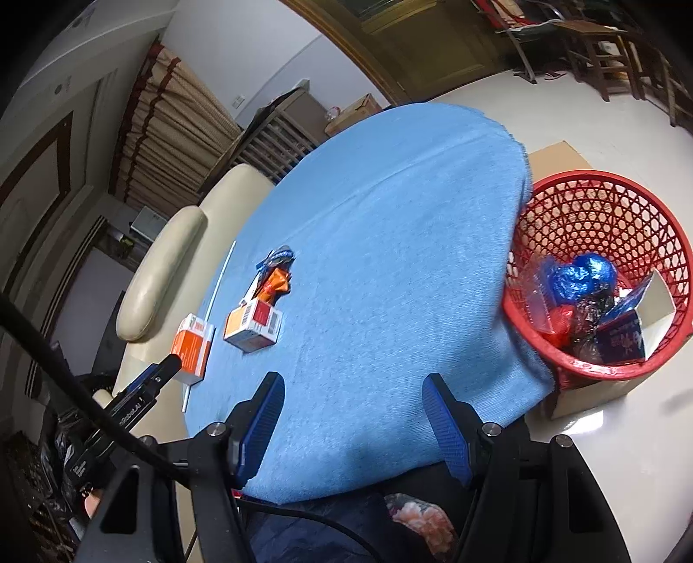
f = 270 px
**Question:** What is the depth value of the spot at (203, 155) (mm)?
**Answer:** About 2602 millimeters

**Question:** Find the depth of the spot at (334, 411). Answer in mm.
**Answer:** About 222 millimeters

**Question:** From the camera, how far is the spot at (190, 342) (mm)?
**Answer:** About 480 millimeters

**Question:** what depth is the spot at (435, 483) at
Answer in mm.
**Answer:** About 182 millimeters

